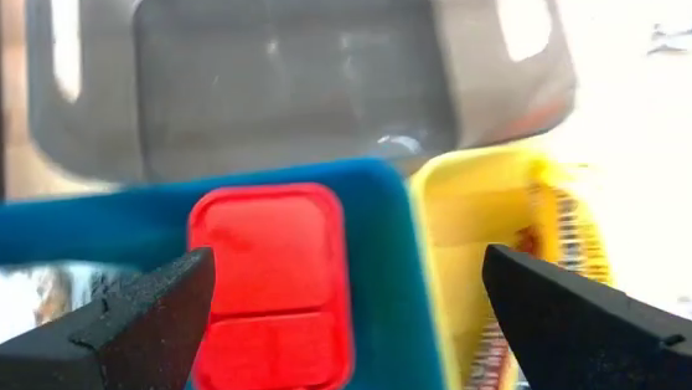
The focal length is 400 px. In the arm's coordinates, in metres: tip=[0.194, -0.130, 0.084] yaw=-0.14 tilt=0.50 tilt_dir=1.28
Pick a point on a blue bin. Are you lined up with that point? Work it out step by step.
Blue bin: at (391, 200)
Where the gripper would land: (339, 260)
Offset right in the picture ≈ 0.024 m
Offset up in the picture ≈ 0.023 m
Picture right, in the arm's axes = (cos(yaw), sin(yaw)) = (cos(-0.14), sin(-0.14)) = (0.990, -0.140)
Picture up, in the arm's axes = (-sin(yaw), cos(yaw)) = (0.140, 0.990)
Move = offset right × picture right + offset up × picture up = 0.024 × (0.990, -0.140) + 0.023 × (0.140, 0.990) = (0.027, 0.019) m
Goal = tip + move = (0.194, -0.130) + (0.027, 0.019) = (0.221, -0.111) m
Length of the move = √(0.027² + 0.019²) = 0.033 m
Lined up (within 0.02 m)? 0.033 ≥ 0.02, so no
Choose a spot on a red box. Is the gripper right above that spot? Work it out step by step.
Red box: at (274, 290)
Where the gripper would land: (339, 260)
Offset right in the picture ≈ -0.022 m
Offset up in the picture ≈ -0.009 m
Picture right, in the arm's axes = (cos(yaw), sin(yaw)) = (cos(-0.14), sin(-0.14)) = (0.990, -0.140)
Picture up, in the arm's axes = (-sin(yaw), cos(yaw)) = (0.140, 0.990)
Move = offset right × picture right + offset up × picture up = -0.022 × (0.990, -0.140) + (-0.009) × (0.140, 0.990) = (-0.023, -0.006) m
Goal = tip + move = (0.194, -0.130) + (-0.023, -0.006) = (0.171, -0.136) m
Length of the move = √((-0.023)² + (-0.006)²) = 0.024 m
Lined up (within 0.02 m)? 0.024 ≥ 0.02, so no
